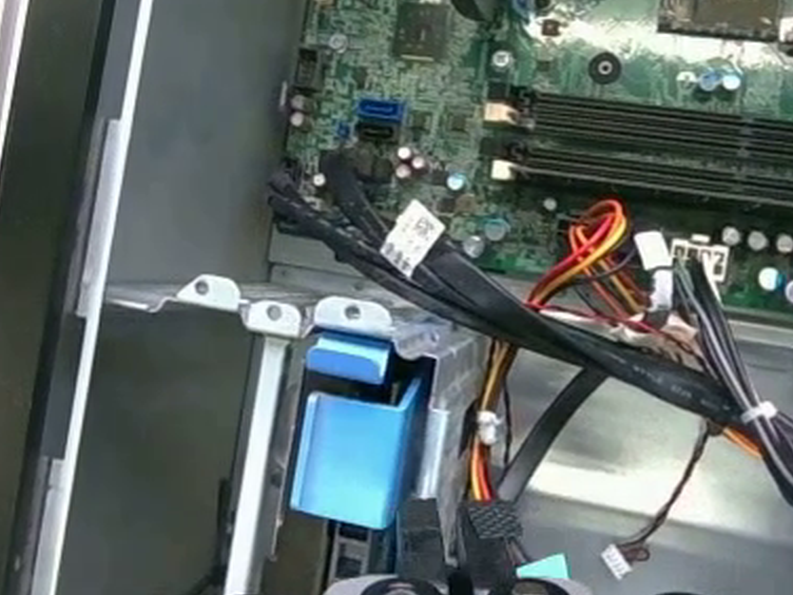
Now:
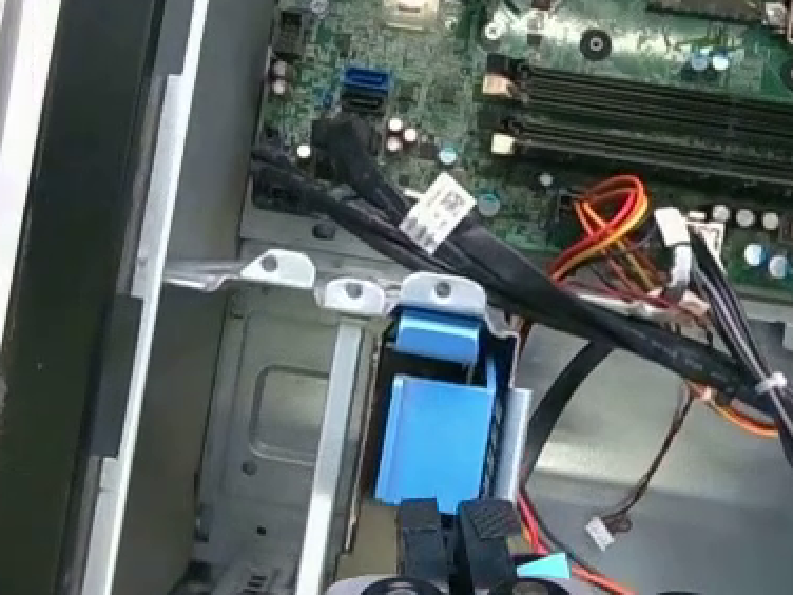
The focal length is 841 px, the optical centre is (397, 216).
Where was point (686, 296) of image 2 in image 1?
[671, 320]
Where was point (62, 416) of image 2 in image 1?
[13, 420]
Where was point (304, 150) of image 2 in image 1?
[320, 179]
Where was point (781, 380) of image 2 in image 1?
[769, 410]
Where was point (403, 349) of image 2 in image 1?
[315, 368]
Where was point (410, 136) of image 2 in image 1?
[418, 163]
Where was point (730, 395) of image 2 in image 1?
[722, 424]
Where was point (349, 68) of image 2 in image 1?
[363, 100]
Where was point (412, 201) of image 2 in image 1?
[390, 227]
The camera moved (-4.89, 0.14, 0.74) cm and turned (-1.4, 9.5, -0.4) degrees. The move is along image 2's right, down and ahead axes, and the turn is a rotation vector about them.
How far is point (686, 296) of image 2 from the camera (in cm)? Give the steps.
Same point in image 1: (671, 320)
Lens distortion: small
With the camera's turn undone = (671, 320) rotated by (1.4, -9.5, 0.4) degrees = (522, 297)
Parallax in x = 522 − 686 = -164 px
Pixels from centre = 522 − 397 = 125 px
Depth = (focal length × move right − pixels from centre × move ahead) / parallax = (841 × (-4.89) − 125 × 0.74) / (-164) = (-4112.49 − 92.5) / (-164) = -4204.99 / (-164) = 25.6 cm
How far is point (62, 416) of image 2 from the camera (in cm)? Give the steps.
Same point in image 1: (13, 420)
Lens distortion: small
With the camera's turn undone = (13, 420) rotated by (1.4, -9.5, 0.4) degrees = (-170, 414)
Parallax in x = -170 − 62 = -232 px
Pixels from centre = -170 − 397 = -567 px
Depth = (focal length × move right − pixels from centre × move ahead) / parallax = (841 × (-4.89) − (-567) × 0.74) / (-232) = (-4112.49 − (-419.58)) / (-232) = -3692.91 / (-232) = 15.9 cm
